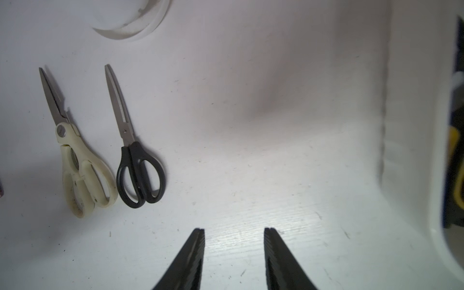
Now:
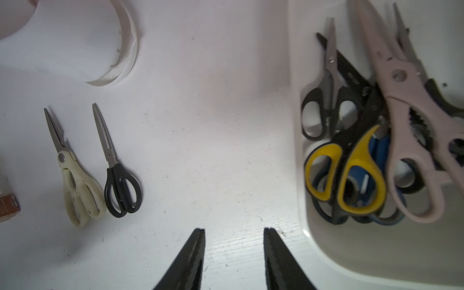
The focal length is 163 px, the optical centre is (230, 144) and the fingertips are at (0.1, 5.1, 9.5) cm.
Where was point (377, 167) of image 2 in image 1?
out of view
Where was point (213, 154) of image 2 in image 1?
[263, 135]
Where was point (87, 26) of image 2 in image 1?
out of view
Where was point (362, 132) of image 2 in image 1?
out of view
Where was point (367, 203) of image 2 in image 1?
out of view
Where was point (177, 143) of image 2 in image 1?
[217, 119]
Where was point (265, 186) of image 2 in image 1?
[329, 177]
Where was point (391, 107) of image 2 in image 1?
out of view
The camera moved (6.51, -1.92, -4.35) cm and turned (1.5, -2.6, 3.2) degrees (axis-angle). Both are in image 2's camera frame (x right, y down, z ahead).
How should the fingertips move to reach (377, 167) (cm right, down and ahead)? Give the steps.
Same point in image 1: out of view, so can't triangulate
Depth by eye ≈ 14.6 cm
Right of the camera = (x − centre x) × depth ÷ focal length = (377 − 230) × 14.6 ÷ 163 = 13.2 cm
Down from the camera = (y − centre y) × depth ÷ focal length = (167 − 144) × 14.6 ÷ 163 = 2.1 cm
From the fingertips = (right, down, depth) − fingertips = (13.2, 2.1, 14.6) − (0.1, 5.1, 9.5) = (13.1, -3.0, 5.1) cm
Would the fingertips close on that exact spot? no
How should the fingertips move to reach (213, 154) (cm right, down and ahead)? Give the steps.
Same point in image 1: (263, 135)
Lens distortion: small
Without the rotation = (263, 135) rotated by (-1.5, 2.6, -3.2) degrees = (270, 137)
Disparity in x = 270 − 213 = 57 px
Pixels from centre = 270 − 230 = 40 px
Depth = (focal length × move right − pixels from centre × move ahead) ÷ disparity = (163 × 6.51 − 40 × (-4.35)) ÷ 57 = (1061.13 − (-174)) ÷ 57 = 1235.13 ÷ 57 = 21.7 cm
Right of the camera = (x − centre x) × depth ÷ focal length = (213 − 230) × 21.7 ÷ 163 = -2.3 cm
Down from the camera = (y − centre y) × depth ÷ focal length = (154 − 144) × 21.7 ÷ 163 = 1.3 cm
From the fingertips = (right, down, depth) − fingertips = (-2.3, 1.3, 21.7) − (0.1, 5.1, 9.5) = (-2.4, -3.8, 12.2) cm
Would the fingertips close on that exact spot? no
